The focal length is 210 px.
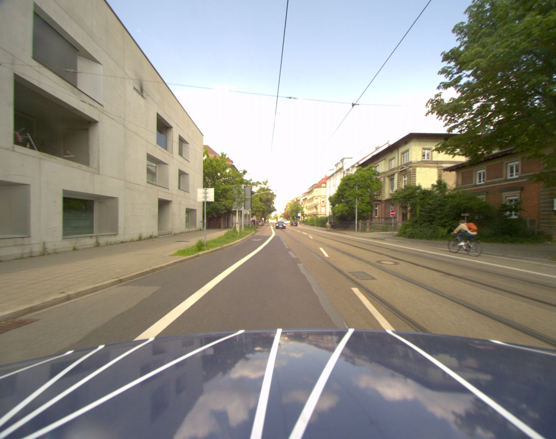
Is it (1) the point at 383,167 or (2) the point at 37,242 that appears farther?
(1) the point at 383,167

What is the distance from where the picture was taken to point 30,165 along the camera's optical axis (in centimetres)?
796

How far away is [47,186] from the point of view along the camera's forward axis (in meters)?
8.54

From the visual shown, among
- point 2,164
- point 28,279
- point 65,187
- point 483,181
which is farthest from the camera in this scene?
point 483,181

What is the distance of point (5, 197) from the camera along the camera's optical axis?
7426 millimetres

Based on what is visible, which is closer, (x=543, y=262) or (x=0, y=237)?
(x=0, y=237)

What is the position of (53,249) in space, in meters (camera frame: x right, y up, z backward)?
(-9.18, -1.22, -8.77)

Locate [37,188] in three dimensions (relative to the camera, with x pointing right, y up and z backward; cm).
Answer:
(-912, 116, -819)

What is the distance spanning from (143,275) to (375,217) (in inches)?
1384

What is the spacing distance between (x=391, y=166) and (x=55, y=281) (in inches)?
1516

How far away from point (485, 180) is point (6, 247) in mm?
34543

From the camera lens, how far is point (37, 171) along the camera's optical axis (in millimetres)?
8180

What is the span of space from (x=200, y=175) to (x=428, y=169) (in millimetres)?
29739

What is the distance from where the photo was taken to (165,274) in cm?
708

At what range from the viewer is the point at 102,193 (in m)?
11.2

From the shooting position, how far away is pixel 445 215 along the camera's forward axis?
17.2 meters

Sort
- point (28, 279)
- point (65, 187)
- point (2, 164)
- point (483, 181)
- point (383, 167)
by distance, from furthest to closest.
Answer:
1. point (383, 167)
2. point (483, 181)
3. point (65, 187)
4. point (2, 164)
5. point (28, 279)

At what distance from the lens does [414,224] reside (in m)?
20.0

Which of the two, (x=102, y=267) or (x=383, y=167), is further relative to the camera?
(x=383, y=167)

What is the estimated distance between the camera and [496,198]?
1850cm

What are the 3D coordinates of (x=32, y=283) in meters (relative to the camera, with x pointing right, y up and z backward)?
(-6.26, -1.64, -5.46)

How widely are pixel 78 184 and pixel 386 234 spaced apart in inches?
1095

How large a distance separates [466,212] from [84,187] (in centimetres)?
2433
